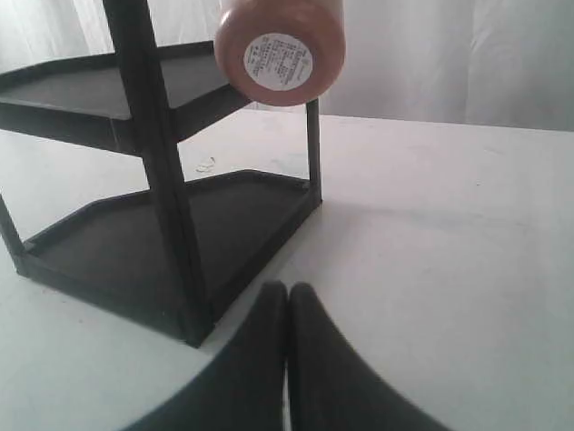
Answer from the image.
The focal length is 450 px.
Q1. Looking at this photo, is the white table at <452, 234> farther from the camera than pixel <202, 175>? (yes/no)
A1. No.

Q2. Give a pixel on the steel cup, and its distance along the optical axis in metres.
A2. I don't see any steel cup in this image.

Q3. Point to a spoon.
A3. I don't see any spoon in this image.

